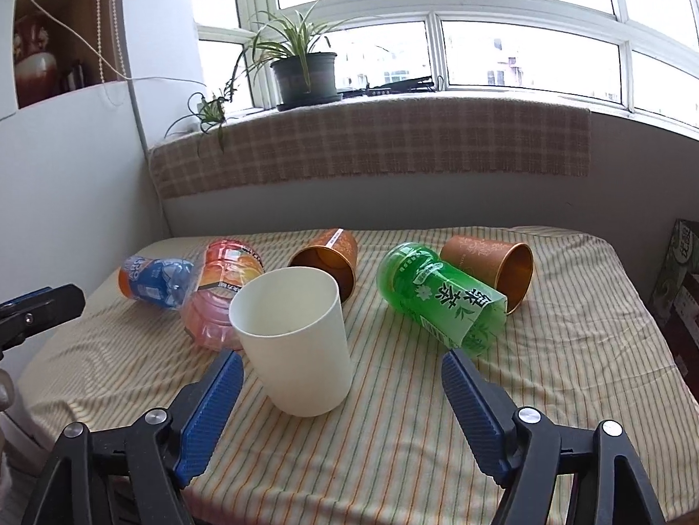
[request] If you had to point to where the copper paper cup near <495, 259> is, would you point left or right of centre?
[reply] right
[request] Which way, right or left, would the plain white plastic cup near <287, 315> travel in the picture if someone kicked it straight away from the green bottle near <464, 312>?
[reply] left
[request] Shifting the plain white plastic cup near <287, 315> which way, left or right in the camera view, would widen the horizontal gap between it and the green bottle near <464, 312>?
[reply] left
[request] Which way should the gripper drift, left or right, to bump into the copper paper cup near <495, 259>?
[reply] right
